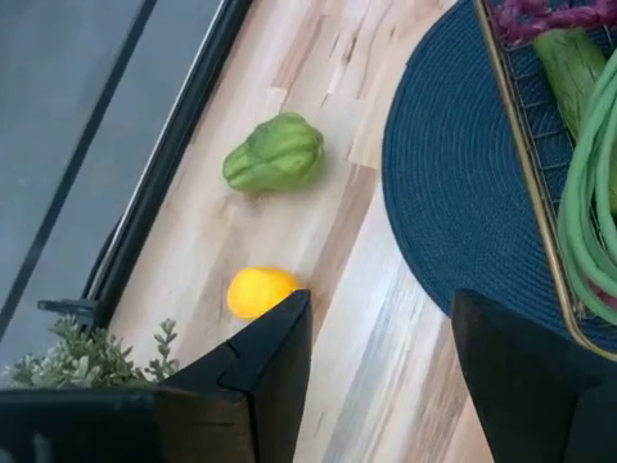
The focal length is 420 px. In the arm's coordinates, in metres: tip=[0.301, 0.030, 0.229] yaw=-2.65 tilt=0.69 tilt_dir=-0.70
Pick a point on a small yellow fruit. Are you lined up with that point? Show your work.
Small yellow fruit: at (260, 290)
Spot straight below the gripper: (447, 339)
Offset right in the picture: about -0.146 m
Offset up in the picture: about 0.041 m
Picture right, in the arm's axes = (cos(yaw), sin(yaw)) = (cos(-2.65), sin(-2.65)) = (-0.882, -0.472)
Picture up, in the arm's axes = (-sin(yaw), cos(yaw)) = (0.472, -0.882)
Move = offset right * picture right + offset up * picture up = -0.146 * (-0.882, -0.472) + 0.041 * (0.472, -0.882) = (0.148, 0.033) m
Goal = tip + move = (0.301, 0.030) + (0.148, 0.033) = (0.449, 0.063) m
Distance to move = sqrt(0.148^2 + 0.033^2) = 0.152 m
Lined up (within 0.02 m)? 0.152 >= 0.02, so no
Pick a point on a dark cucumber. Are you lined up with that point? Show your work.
Dark cucumber: at (575, 77)
Spot straight below the gripper: (447, 339)
Offset right in the picture: about 0.110 m
Offset up in the picture: about 0.185 m
Picture right, in the arm's axes = (cos(yaw), sin(yaw)) = (cos(-2.65), sin(-2.65)) = (-0.882, -0.472)
Picture up, in the arm's axes = (-sin(yaw), cos(yaw)) = (0.472, -0.882)
Move = offset right * picture right + offset up * picture up = 0.110 * (-0.882, -0.472) + 0.185 * (0.472, -0.882) = (-0.010, -0.215) m
Goal = tip + move = (0.301, 0.030) + (-0.010, -0.215) = (0.291, -0.185) m
Distance to move = sqrt((-0.010)^2 + (-0.215)^2) = 0.215 m
Lined up (within 0.02 m)? 0.215 >= 0.02, so no
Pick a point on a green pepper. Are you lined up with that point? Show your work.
Green pepper: at (271, 152)
Spot straight below the gripper: (447, 339)
Offset right in the picture: about -0.133 m
Offset up in the picture: about 0.157 m
Picture right, in the arm's axes = (cos(yaw), sin(yaw)) = (cos(-2.65), sin(-2.65)) = (-0.882, -0.472)
Picture up, in the arm's axes = (-sin(yaw), cos(yaw)) = (0.472, -0.882)
Move = offset right * picture right + offset up * picture up = -0.133 * (-0.882, -0.472) + 0.157 * (0.472, -0.882) = (0.191, -0.076) m
Goal = tip + move = (0.301, 0.030) + (0.191, -0.076) = (0.492, -0.046) m
Distance to move = sqrt(0.191^2 + (-0.076)^2) = 0.206 m
Lined up (within 0.02 m)? 0.206 >= 0.02, so no
